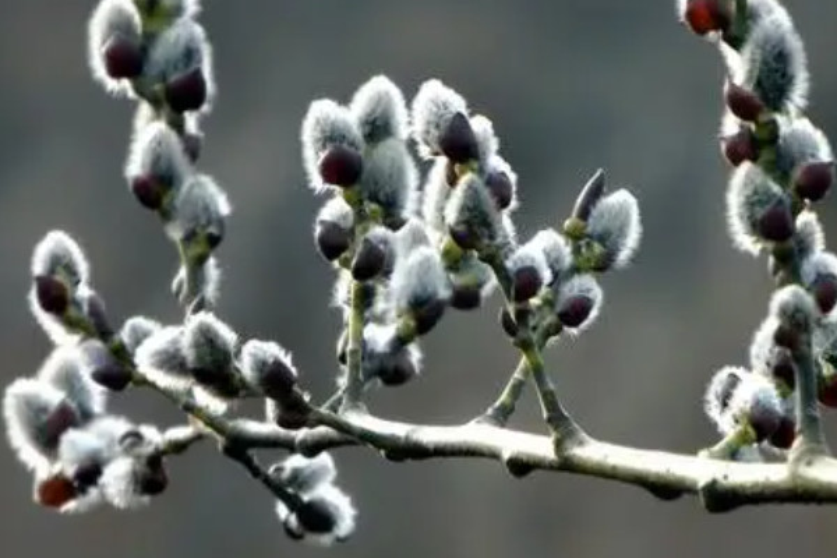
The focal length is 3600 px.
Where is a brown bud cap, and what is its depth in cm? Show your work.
Location: (589, 195)
Endpoints: (578, 218), (603, 170)
Span in the image = √((603 − 578)² + (218 − 170)²) = 54 px
Real span ≈ 1.0 cm
Depth = focal length × real span ÷ span in the image = 3600 × 1.0 ÷ 54 = 66.7 cm
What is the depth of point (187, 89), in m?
0.666
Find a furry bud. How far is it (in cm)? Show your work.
Location: (327, 137)
Endpoints: (311, 187), (336, 103)
Span in the image = √((336 − 311)² + (187 − 103)²) = 88 px
Real span ≈ 1.6 cm
Depth = focal length × real span ÷ span in the image = 3600 × 1.6 ÷ 88 = 65.5 cm
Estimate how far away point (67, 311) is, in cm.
66.0
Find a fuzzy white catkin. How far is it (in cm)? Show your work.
Location: (776, 63)
Endpoints: (766, 16), (784, 109)
Span in the image = √((784 − 766)² + (109 − 16)²) = 95 px
Real span ≈ 1.6 cm
Depth = focal length × real span ÷ span in the image = 3600 × 1.6 ÷ 95 = 60.6 cm
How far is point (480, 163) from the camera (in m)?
0.642
